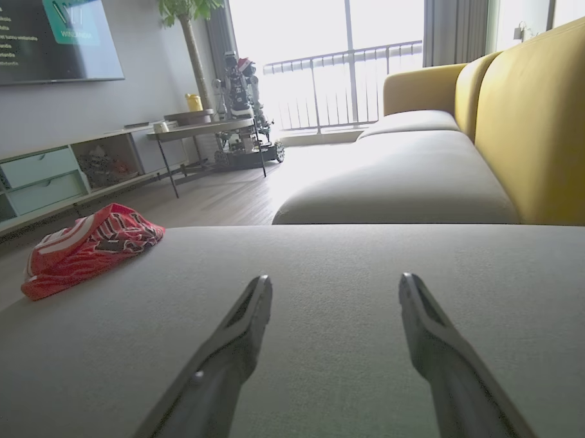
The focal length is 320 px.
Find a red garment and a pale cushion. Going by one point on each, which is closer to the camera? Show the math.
Red garment: pixel (76, 253), depth ≈ 47.1 cm
Pale cushion: pixel (394, 123), depth ≈ 183.5 cm
Compare the depths: 47.1 < 183.5
Closer to the camera: red garment
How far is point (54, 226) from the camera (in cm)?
191.2
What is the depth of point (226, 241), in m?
0.520
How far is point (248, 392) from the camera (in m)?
0.249
